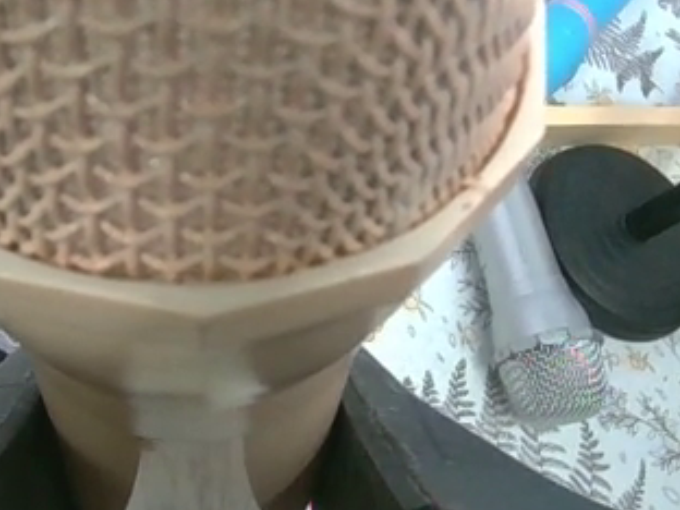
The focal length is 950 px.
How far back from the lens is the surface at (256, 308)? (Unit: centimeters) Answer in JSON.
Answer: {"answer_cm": 6.8}
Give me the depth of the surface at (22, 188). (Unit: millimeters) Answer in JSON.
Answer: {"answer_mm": 63}
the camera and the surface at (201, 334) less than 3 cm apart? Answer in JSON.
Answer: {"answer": false}
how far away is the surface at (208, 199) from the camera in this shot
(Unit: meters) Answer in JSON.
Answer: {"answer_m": 0.063}
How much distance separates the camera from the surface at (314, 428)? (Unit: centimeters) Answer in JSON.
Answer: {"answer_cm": 10.6}
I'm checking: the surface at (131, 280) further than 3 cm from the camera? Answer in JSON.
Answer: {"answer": true}
